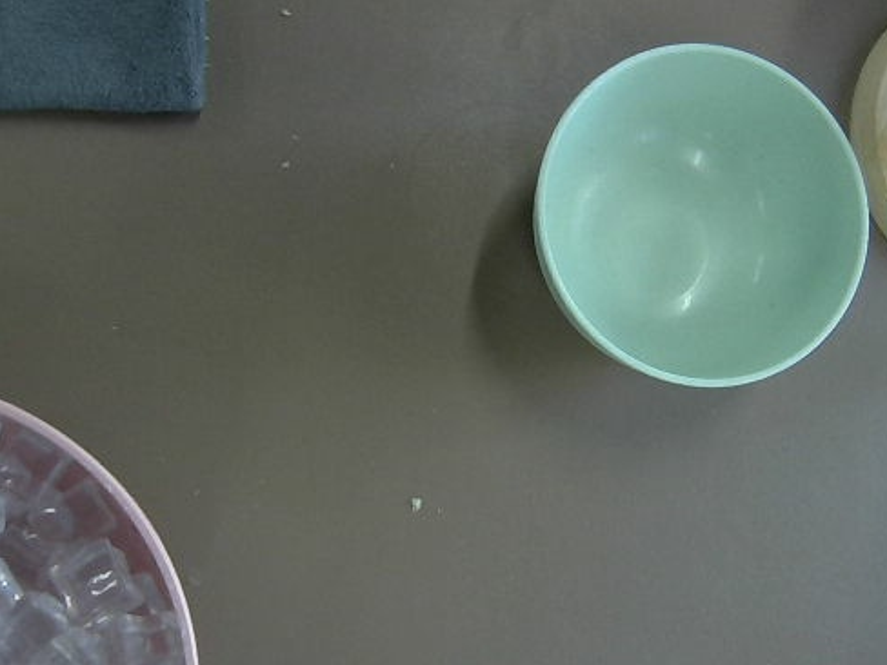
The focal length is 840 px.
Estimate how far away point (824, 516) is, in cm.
38.3
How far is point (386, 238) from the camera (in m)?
0.37
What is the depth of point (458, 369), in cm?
36.8
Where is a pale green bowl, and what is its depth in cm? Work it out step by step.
Pixel: (700, 217)
Edge pixels: (539, 174), (864, 255)
Apparent size = sqrt((864 - 539)^2 + (255 - 174)^2) = 335 px
Actual size ≈ 13.5 cm
Distance from the camera = focal length * actual size / apparent size = 840 * 13.5 / 335 = 33.9 cm
